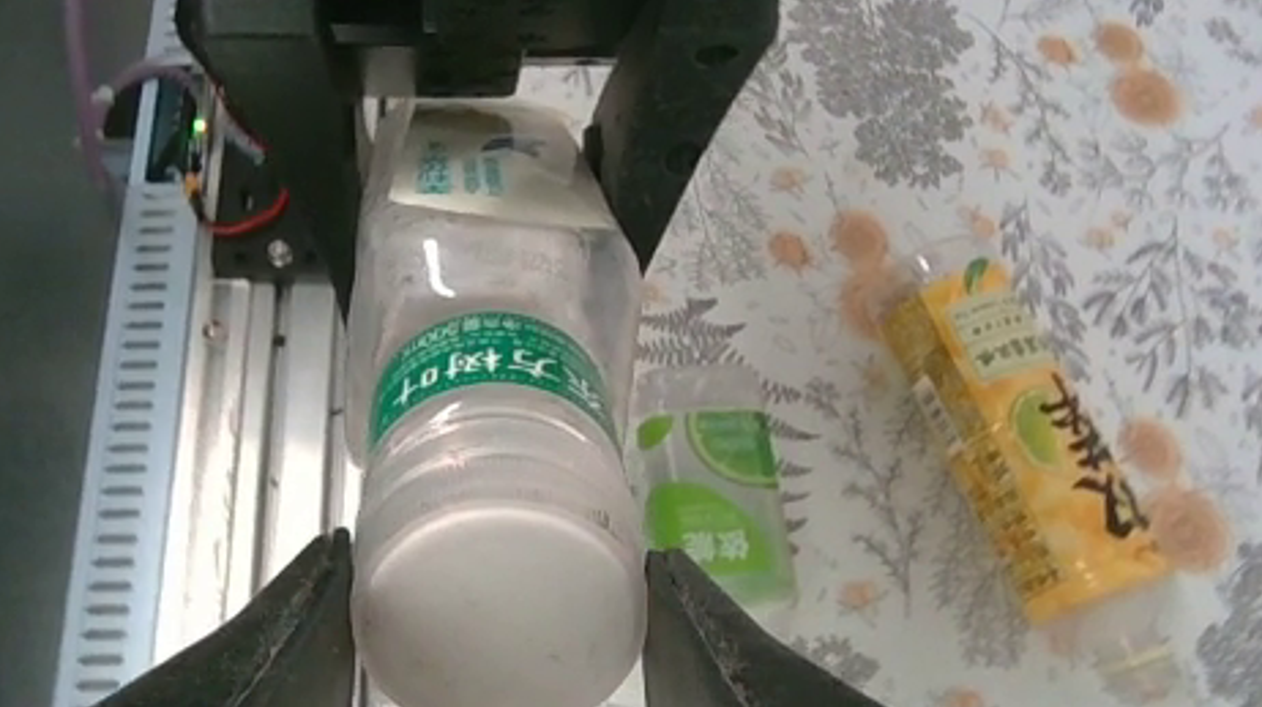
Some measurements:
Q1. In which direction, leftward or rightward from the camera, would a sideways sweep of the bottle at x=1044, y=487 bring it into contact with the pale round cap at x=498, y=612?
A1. Leftward.

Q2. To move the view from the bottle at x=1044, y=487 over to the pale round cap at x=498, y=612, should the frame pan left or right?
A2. Left.

